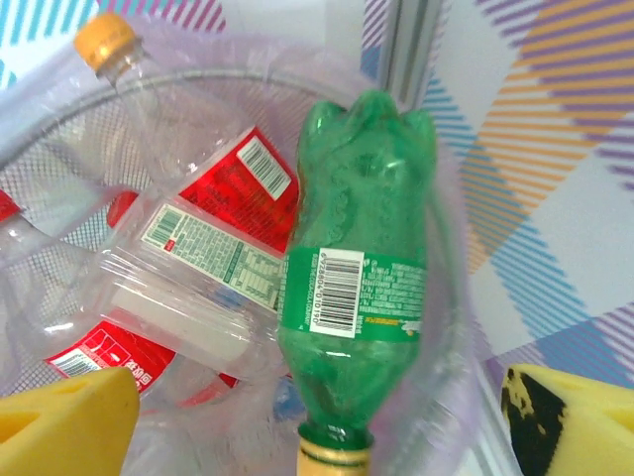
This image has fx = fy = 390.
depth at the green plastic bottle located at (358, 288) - 6 in
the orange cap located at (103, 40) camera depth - 8 in
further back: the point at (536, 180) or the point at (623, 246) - the point at (536, 180)
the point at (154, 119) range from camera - 9 in
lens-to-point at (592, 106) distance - 9 in
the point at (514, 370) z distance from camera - 3 in
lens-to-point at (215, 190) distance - 8 in
